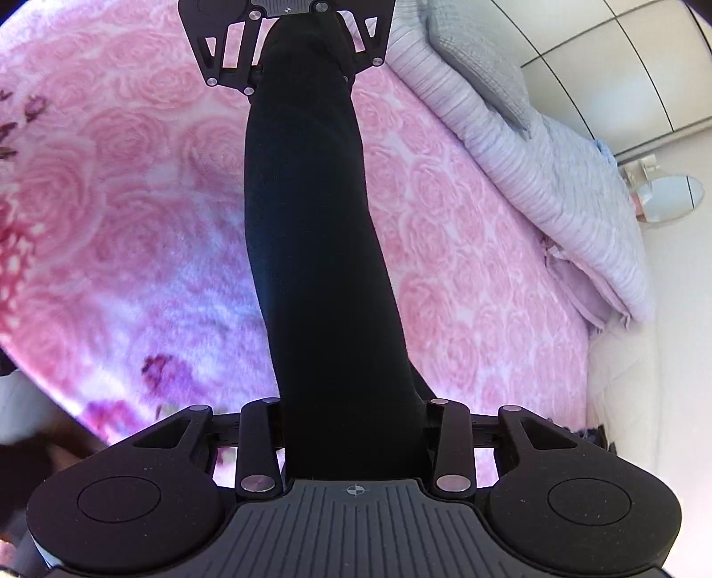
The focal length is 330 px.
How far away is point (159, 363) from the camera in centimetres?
26.1

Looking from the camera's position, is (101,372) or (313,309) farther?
(101,372)

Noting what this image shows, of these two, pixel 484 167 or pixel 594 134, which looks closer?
pixel 484 167

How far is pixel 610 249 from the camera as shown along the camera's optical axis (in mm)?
667

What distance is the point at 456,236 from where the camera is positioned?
0.590 meters

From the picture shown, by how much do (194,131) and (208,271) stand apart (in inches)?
7.36

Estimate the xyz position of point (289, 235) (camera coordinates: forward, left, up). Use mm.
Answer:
(102, 23, 24)

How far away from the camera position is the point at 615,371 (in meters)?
0.877

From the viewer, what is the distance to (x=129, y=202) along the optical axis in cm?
26.6

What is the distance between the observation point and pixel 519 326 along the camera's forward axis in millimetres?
672

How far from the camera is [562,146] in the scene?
2.785 ft

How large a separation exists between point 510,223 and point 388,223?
44.8cm

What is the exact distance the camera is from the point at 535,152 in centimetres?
71.8

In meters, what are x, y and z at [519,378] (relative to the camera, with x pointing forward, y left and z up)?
(0.630, -0.334, -0.143)

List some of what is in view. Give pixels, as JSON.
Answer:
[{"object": "round mirror", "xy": [671, 198]}]

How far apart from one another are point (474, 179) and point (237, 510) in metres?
0.787

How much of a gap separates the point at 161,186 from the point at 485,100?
734 mm
